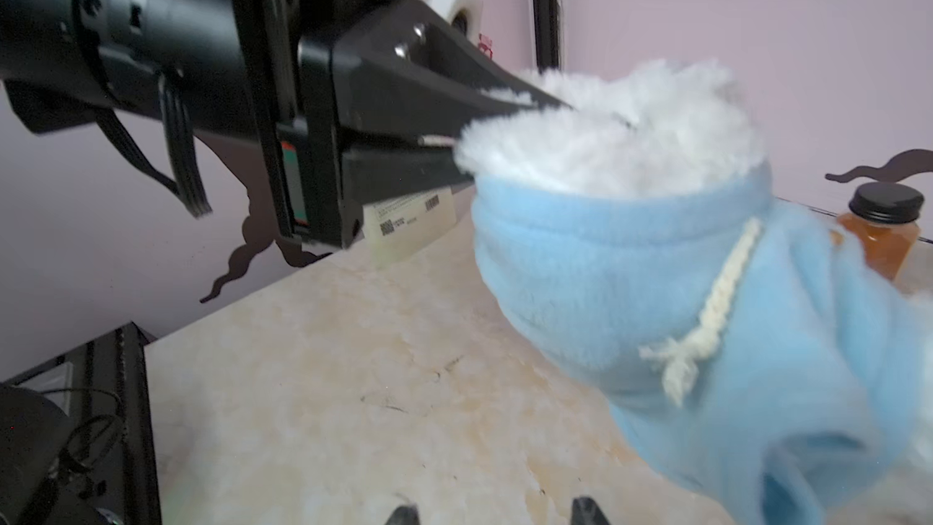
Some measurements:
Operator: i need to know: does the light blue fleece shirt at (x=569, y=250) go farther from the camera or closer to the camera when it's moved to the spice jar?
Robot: farther
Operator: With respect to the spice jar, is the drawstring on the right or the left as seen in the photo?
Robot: left
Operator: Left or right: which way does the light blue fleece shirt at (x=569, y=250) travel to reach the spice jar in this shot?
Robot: right
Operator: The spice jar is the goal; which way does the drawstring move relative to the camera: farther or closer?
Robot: farther
